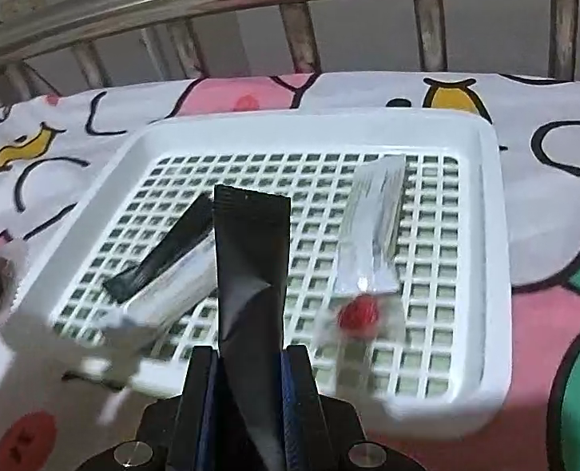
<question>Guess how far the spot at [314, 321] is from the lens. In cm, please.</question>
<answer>roughly 27.9 cm</answer>
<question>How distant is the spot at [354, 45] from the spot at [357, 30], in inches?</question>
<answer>roughly 2.1 in</answer>
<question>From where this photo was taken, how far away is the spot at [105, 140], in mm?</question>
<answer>roughly 511 mm</answer>
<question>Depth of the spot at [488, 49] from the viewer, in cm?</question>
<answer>roughly 139.1 cm</answer>
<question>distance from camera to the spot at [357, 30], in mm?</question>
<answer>roughly 1467 mm</answer>
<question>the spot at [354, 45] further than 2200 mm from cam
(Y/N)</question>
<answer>N</answer>
